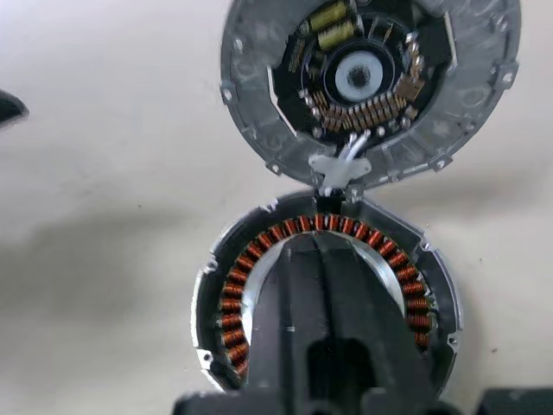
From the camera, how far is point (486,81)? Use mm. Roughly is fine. From the viewpoint of this photo, point (486,81) is 106 mm away.
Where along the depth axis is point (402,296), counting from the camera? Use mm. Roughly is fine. From where the picture was taken, point (402,296) is about 112 mm away.
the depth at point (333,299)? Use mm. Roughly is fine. The distance between the camera and point (333,299) comes out to 68 mm.
